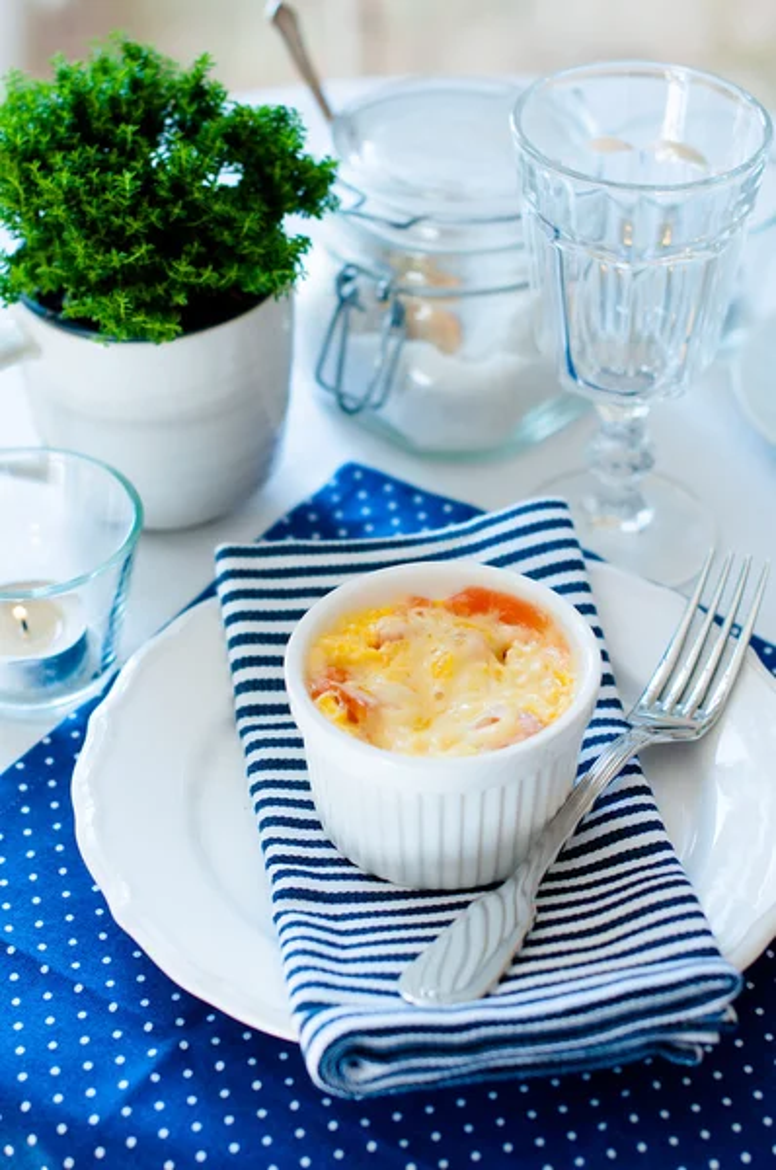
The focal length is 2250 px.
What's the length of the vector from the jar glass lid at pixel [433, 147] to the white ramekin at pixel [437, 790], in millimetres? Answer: My estimate is 310 mm.
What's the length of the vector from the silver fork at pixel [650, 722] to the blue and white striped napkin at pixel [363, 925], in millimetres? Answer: My estimate is 122 mm.
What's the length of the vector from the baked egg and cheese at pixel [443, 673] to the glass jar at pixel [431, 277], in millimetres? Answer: My estimate is 214 mm.
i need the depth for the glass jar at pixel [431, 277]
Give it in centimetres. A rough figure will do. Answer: The camera is 84 cm from the glass jar at pixel [431, 277].
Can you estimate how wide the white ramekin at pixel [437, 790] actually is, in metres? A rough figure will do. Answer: It measures about 0.10 m.
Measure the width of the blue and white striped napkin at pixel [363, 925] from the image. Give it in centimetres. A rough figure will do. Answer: I'd estimate 12 cm.
